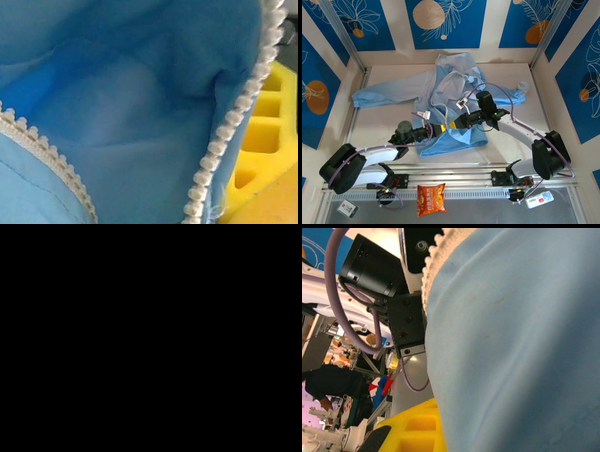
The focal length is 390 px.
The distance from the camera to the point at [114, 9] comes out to 11.2 centimetres.
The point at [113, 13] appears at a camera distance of 11.2 centimetres.
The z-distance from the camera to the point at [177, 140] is 11.5 centimetres.
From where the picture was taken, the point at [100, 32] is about 11.7 centimetres away.
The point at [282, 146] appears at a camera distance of 11.4 centimetres.
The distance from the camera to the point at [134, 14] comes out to 11.2 centimetres.
